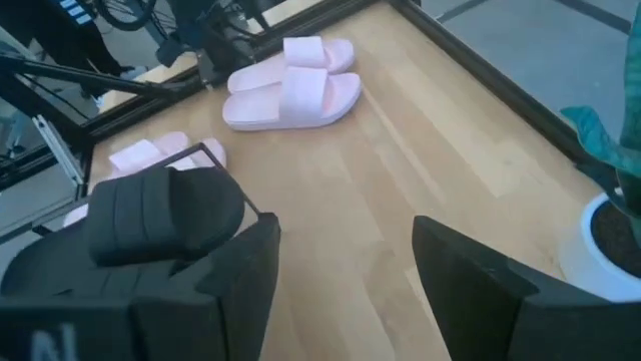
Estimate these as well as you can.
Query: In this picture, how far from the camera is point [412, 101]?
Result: 0.512 m or so.
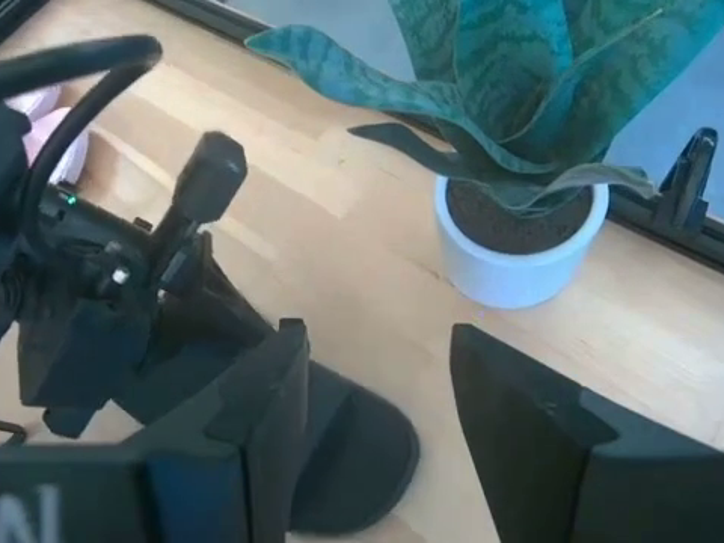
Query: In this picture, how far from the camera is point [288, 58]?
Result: 0.143 m or so.
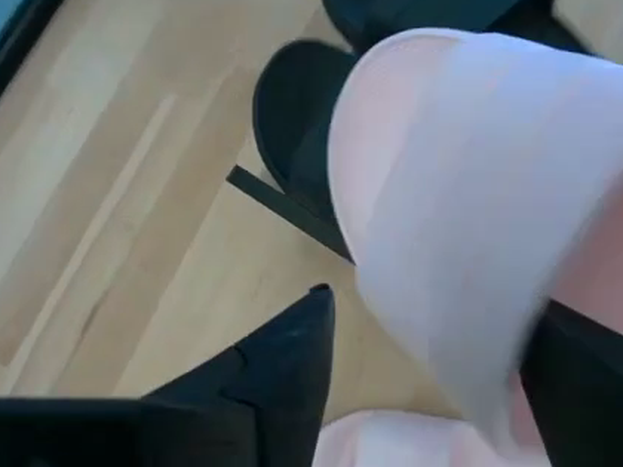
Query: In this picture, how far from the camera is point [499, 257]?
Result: 0.087 m or so.
